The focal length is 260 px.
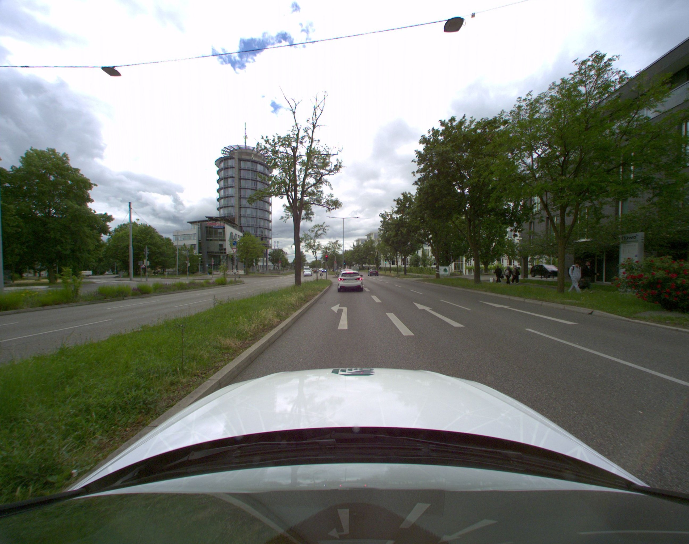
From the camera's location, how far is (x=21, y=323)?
28.2ft

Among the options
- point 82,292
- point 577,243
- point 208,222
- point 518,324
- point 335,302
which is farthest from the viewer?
point 208,222

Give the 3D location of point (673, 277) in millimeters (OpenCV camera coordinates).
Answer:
(9122, 183, 7251)

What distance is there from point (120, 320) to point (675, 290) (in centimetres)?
1665

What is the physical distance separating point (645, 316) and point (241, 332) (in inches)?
407

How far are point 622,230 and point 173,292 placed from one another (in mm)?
29290

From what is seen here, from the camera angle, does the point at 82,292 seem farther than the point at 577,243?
No

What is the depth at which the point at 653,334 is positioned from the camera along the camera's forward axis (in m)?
5.45

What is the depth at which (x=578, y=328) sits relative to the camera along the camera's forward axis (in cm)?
611

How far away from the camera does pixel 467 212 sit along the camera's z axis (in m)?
20.3

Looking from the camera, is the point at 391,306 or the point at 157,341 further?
the point at 391,306

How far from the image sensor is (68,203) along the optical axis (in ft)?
87.6

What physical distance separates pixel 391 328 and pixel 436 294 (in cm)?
871

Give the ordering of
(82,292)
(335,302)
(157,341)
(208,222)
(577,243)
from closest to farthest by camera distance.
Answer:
(157,341), (335,302), (82,292), (577,243), (208,222)

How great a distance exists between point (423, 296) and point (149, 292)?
1878 centimetres

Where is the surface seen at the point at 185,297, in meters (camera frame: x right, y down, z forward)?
(-10.56, 1.72, 16.65)

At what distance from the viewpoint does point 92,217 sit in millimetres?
27804

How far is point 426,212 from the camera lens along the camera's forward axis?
58.3ft

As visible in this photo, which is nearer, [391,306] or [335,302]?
[391,306]

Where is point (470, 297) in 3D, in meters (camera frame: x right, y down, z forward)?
(6.04, 1.33, 12.86)

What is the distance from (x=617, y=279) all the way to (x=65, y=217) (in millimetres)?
43350

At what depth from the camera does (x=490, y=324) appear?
6.87 metres

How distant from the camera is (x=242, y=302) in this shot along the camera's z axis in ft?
30.9
